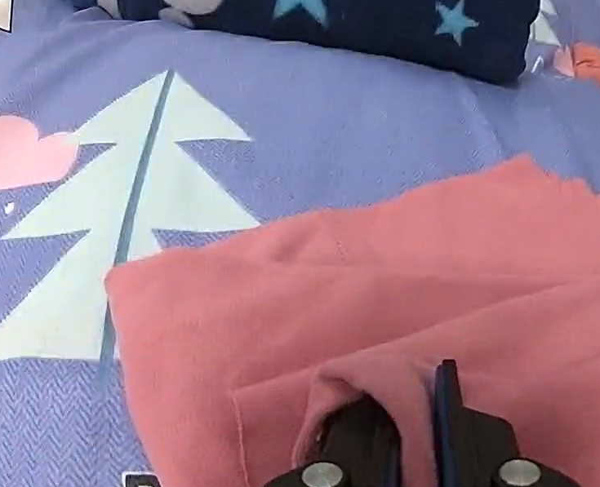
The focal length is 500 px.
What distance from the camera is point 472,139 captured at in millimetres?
234

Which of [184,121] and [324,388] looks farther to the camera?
[184,121]

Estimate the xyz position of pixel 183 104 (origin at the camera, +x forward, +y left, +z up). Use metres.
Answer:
(0.229, 0.058, 0.065)

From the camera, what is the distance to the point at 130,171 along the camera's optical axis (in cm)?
19.5

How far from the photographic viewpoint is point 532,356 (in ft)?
0.459

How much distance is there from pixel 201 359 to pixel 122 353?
0.025m

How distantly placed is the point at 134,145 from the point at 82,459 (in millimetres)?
131

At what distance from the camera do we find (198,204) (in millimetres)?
186

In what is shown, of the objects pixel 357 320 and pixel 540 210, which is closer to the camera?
pixel 357 320

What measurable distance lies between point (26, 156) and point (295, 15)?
0.182 meters

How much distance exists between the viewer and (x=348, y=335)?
13.9 cm

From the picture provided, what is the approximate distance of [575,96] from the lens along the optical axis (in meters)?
0.299

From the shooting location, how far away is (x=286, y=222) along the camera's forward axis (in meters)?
0.175

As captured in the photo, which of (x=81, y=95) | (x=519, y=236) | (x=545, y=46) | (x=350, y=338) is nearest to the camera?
(x=350, y=338)

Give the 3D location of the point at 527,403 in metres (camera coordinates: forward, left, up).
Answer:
(0.128, -0.064, -0.047)

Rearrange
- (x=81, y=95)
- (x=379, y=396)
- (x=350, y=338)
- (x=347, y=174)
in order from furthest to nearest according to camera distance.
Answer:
(x=81, y=95) > (x=347, y=174) > (x=350, y=338) > (x=379, y=396)

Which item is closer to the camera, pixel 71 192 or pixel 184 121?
pixel 71 192

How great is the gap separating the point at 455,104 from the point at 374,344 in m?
0.170

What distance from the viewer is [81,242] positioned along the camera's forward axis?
168 mm

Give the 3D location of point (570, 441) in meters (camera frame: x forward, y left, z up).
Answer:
(0.120, -0.074, -0.057)

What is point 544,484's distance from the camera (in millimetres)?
67

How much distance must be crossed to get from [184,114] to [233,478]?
0.165m

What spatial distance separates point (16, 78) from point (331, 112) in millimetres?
181
